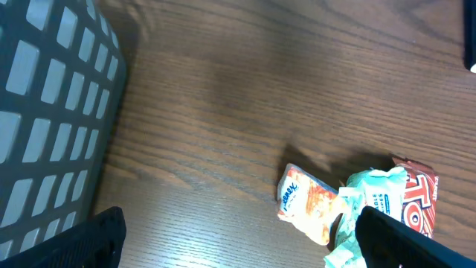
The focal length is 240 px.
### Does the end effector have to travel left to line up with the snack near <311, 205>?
Nope.

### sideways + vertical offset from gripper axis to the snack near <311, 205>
Right: 64 millimetres and down: 80 millimetres.

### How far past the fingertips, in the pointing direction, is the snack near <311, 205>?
About 95 millimetres.

